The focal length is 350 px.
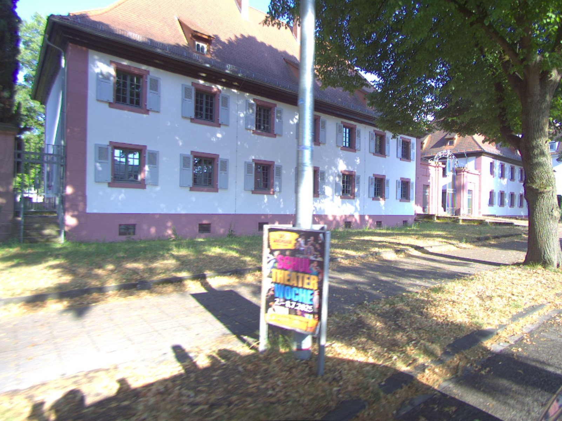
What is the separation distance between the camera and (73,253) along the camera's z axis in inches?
332

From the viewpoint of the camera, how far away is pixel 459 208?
31.8 m

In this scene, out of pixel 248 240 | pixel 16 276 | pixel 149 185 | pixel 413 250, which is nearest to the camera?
pixel 16 276

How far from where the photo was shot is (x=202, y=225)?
625 inches

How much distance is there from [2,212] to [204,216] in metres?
6.89

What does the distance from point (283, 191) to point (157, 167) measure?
658 centimetres

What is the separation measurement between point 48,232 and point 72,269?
6.86 meters

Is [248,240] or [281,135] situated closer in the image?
[248,240]

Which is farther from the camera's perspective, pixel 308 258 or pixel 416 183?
pixel 416 183

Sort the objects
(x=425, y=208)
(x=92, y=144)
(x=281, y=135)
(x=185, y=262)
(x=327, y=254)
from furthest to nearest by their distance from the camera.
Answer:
(x=425, y=208)
(x=281, y=135)
(x=92, y=144)
(x=327, y=254)
(x=185, y=262)

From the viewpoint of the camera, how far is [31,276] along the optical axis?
5.73 meters

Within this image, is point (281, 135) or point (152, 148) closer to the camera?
point (152, 148)

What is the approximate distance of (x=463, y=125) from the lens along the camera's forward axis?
17.5 meters

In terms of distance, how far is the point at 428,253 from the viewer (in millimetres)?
9880

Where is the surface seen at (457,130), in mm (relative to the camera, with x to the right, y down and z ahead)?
(9472, -4138, 18229)

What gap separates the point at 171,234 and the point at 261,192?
4.93 metres

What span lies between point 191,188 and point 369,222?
40.6ft

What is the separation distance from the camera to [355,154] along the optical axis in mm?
22004

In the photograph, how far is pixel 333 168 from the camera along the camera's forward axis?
20755mm

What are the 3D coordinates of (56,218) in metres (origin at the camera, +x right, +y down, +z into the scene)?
(-7.73, 0.25, 12.49)

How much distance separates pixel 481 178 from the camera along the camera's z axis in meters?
33.8

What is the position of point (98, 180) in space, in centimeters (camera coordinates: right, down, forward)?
(-677, -107, 1333)

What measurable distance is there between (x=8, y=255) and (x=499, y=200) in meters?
40.9
